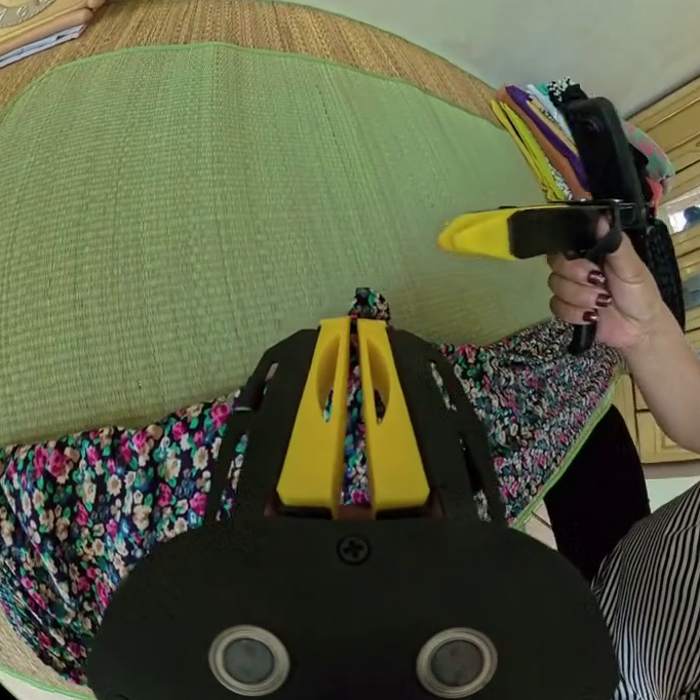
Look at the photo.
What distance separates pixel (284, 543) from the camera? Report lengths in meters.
It's about 0.050 meters away.
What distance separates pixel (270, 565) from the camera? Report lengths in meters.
It's about 0.046 meters away.
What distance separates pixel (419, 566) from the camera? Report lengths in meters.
It's about 0.046 meters away.
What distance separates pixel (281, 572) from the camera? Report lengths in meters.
It's about 0.045 meters away.
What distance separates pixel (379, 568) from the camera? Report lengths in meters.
It's about 0.046 meters away.
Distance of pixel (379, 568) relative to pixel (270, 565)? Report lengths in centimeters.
Looks like 2.1 centimeters.
